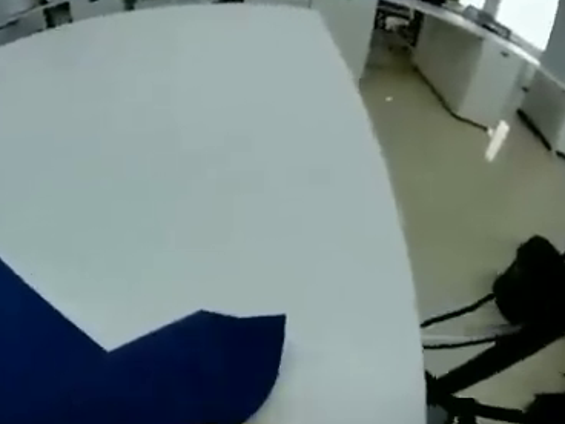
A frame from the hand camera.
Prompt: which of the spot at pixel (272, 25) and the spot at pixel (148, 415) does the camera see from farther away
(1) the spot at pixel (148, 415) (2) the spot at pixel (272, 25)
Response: (2)

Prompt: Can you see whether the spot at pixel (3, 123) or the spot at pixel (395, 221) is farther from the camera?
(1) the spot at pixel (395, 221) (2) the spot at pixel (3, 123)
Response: (2)

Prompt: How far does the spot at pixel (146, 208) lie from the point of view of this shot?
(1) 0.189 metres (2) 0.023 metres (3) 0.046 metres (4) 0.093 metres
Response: (1)

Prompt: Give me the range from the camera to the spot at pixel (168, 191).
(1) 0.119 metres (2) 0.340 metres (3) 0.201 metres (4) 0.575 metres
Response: (3)

